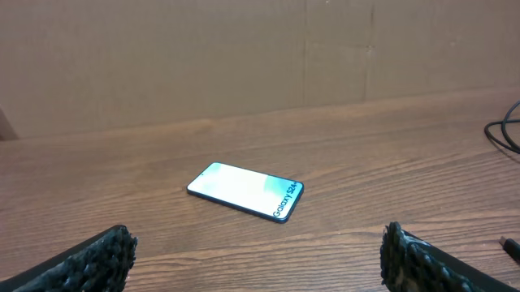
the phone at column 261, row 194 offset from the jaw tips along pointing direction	22.2 cm
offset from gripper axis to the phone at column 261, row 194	0.1 cm right; 14.3 cm down
